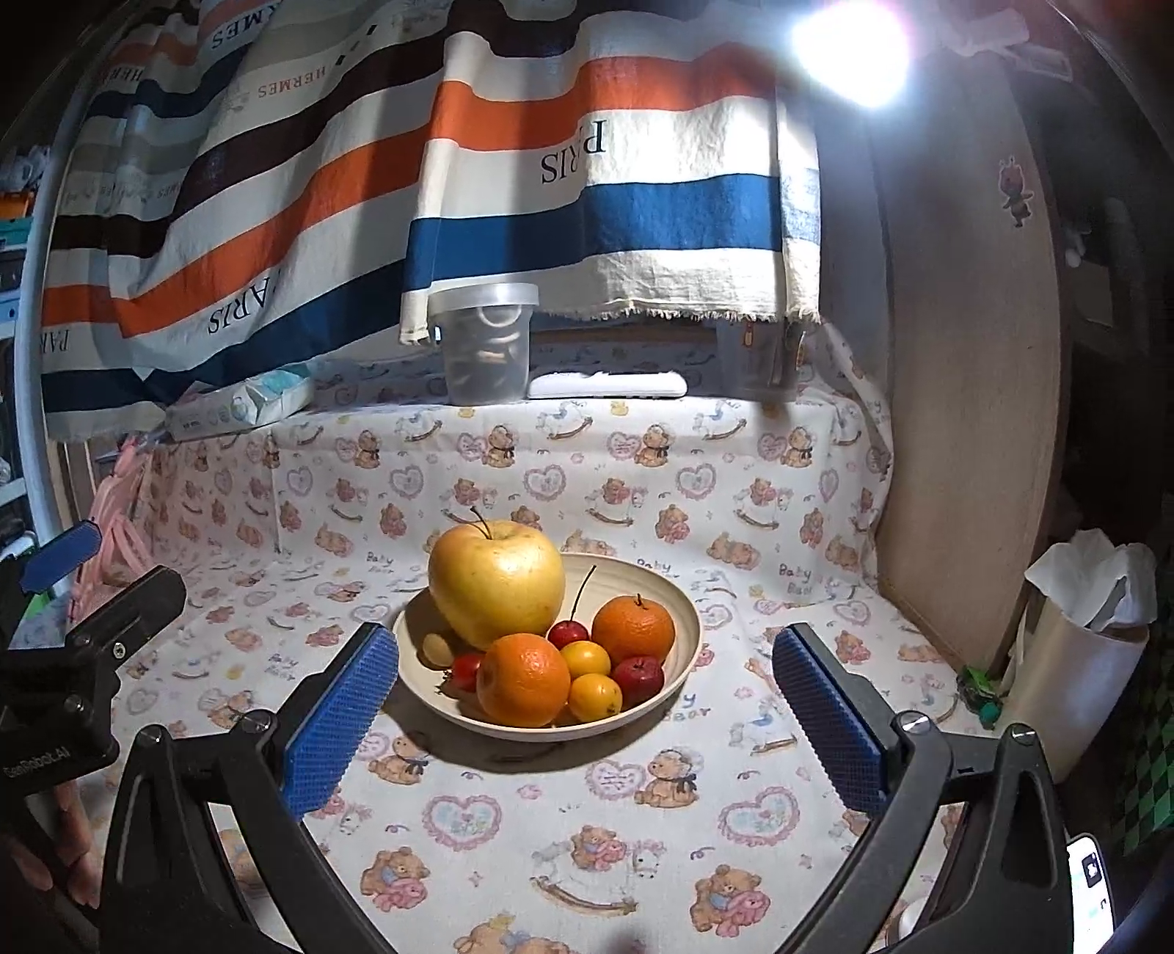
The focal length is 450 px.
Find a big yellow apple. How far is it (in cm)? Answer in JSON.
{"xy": [495, 574], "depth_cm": 24.7}
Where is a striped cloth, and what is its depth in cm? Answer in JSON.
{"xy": [279, 177], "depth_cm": 32.7}
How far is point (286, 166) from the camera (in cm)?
32.3
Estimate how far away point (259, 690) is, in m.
0.218
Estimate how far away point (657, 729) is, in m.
0.212
